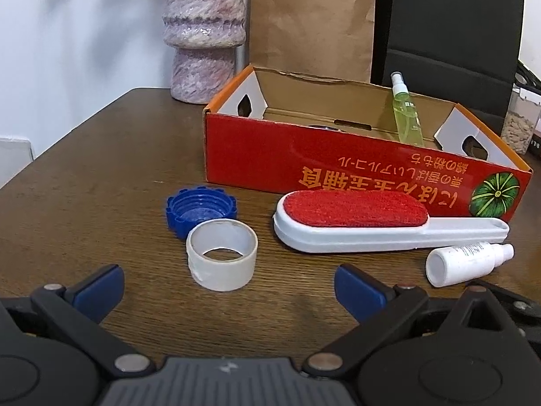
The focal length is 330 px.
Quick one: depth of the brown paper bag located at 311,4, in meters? 0.454 meters
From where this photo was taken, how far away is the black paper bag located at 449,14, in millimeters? 374 millimeters
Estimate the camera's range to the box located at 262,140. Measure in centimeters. 27.6 centimeters
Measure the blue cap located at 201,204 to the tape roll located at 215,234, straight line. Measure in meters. 0.039 meters
